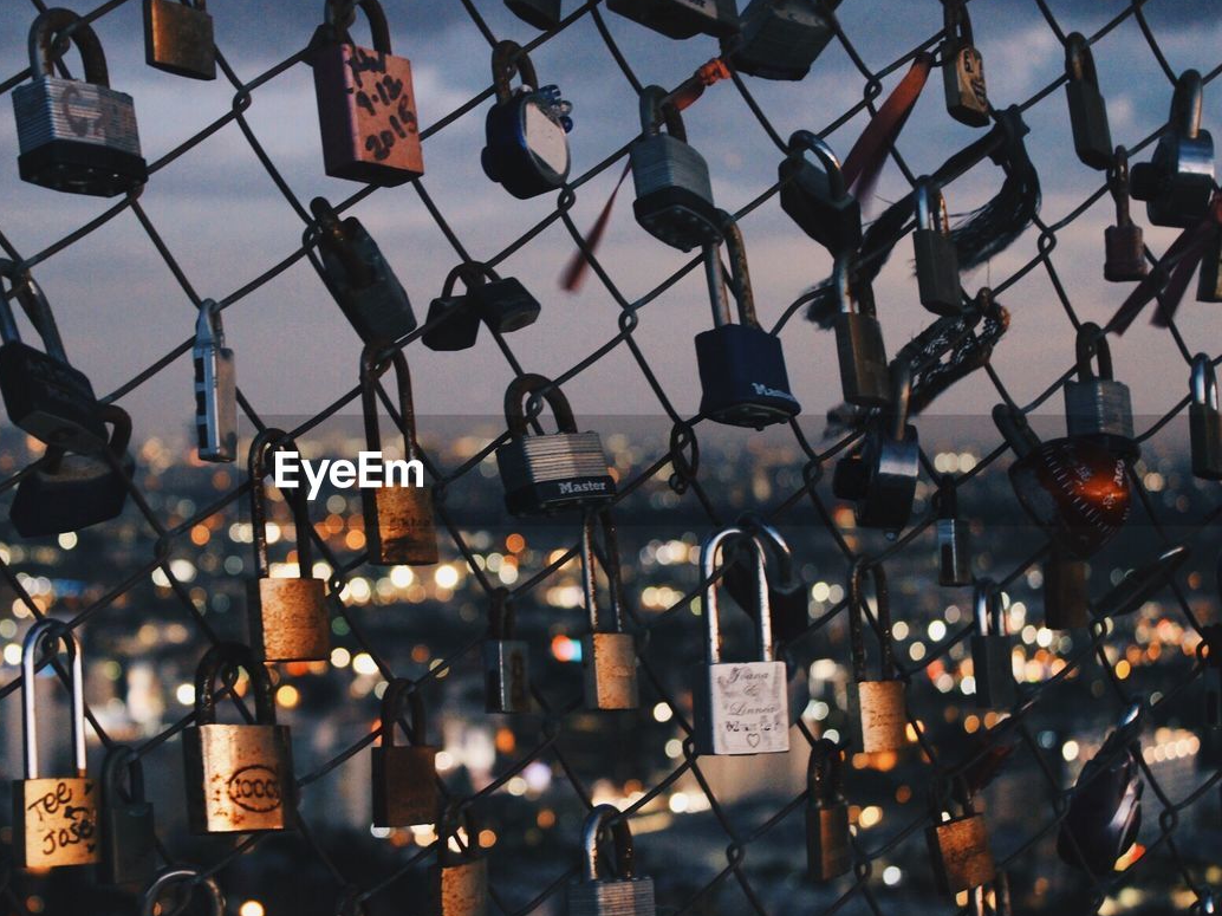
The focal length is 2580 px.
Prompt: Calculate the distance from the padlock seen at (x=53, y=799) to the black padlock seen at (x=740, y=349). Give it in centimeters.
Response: Looks like 37.0 cm.

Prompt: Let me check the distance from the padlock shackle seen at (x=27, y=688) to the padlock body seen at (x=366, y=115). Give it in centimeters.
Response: The distance is about 27.2 cm.

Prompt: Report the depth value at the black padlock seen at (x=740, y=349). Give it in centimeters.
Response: Its depth is about 115.1 cm.

